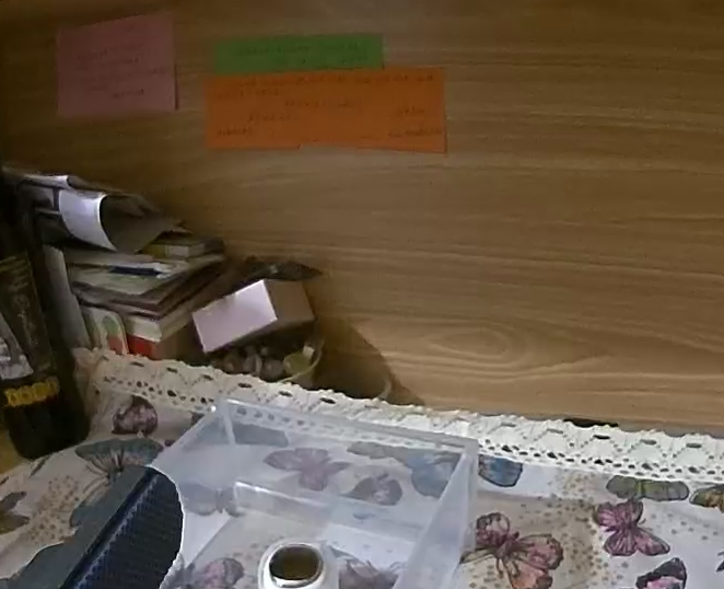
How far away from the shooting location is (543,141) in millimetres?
457

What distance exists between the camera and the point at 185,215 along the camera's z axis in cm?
58.6

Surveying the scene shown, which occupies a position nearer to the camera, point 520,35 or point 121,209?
point 520,35

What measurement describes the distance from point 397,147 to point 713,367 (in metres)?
0.294

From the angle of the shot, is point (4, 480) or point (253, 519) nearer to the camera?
point (253, 519)

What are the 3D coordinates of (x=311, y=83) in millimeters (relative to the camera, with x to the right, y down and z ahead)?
(-42, -161, 504)

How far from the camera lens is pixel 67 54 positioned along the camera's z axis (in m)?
0.575

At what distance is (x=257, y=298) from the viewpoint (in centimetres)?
50.4

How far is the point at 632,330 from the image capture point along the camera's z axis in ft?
1.566

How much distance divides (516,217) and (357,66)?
0.164 meters

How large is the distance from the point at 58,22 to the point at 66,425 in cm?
36.0

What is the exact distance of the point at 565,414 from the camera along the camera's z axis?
519mm

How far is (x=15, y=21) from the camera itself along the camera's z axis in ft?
1.577

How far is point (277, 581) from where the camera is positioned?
0.309 meters

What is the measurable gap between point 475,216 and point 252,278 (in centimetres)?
17.5

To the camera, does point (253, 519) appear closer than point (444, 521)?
No

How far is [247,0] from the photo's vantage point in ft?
1.626

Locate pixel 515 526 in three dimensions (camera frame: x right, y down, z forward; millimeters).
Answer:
(90, 141, 386)

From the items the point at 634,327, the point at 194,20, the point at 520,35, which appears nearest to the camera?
the point at 520,35

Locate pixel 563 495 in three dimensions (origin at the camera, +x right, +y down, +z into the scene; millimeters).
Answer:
(126, 129, 405)

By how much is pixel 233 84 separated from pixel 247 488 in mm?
313

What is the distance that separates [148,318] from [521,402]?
0.991 feet

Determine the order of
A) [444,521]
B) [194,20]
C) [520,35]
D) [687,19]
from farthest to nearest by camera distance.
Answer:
[194,20] → [520,35] → [687,19] → [444,521]
